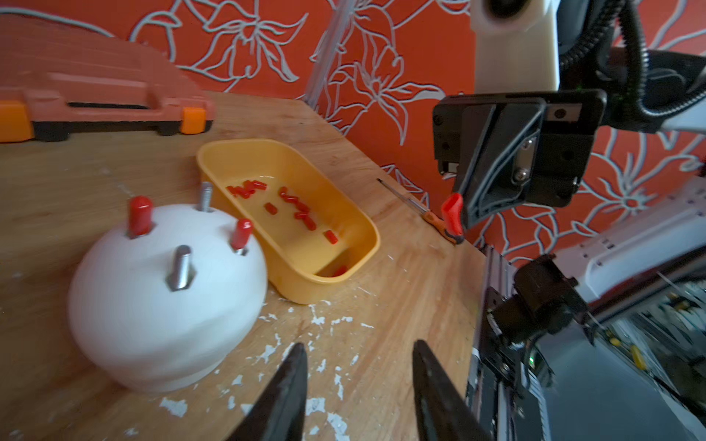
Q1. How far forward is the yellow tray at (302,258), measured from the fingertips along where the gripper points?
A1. 220 mm

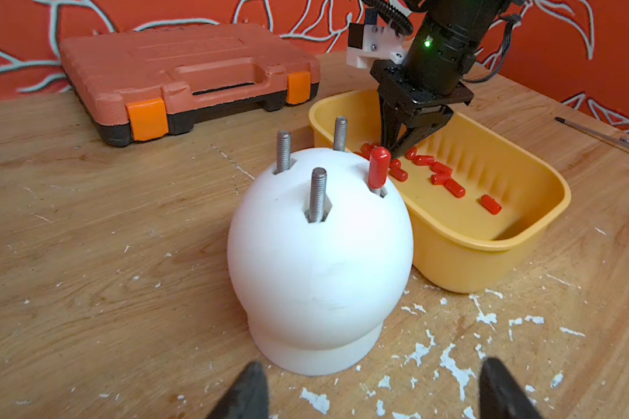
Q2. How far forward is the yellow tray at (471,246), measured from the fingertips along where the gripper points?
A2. 155 mm

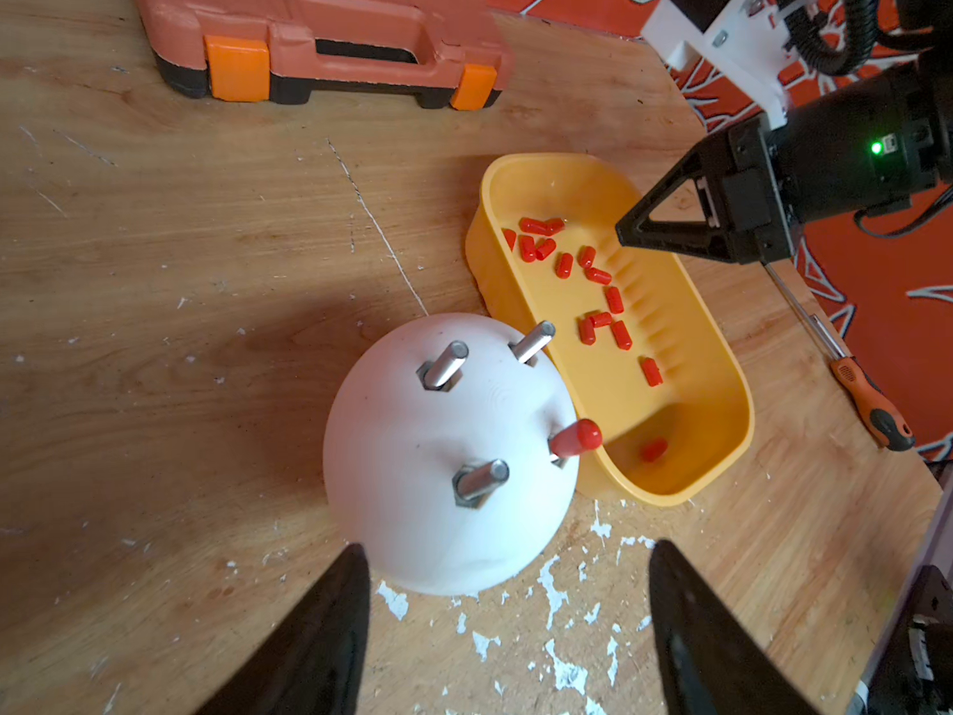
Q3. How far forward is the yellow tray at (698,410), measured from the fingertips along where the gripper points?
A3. 218 mm

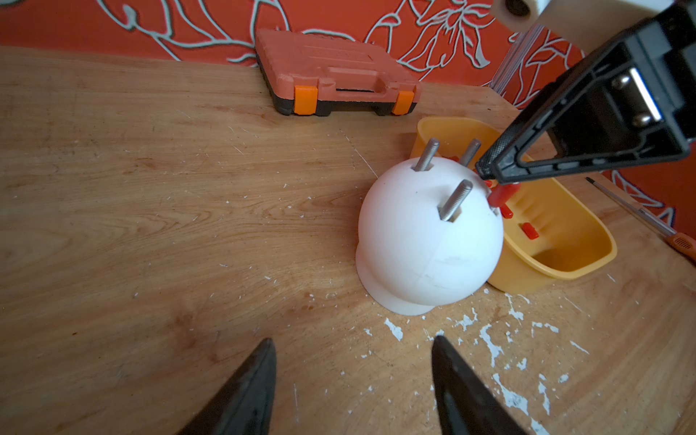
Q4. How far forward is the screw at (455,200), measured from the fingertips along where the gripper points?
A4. 74 mm

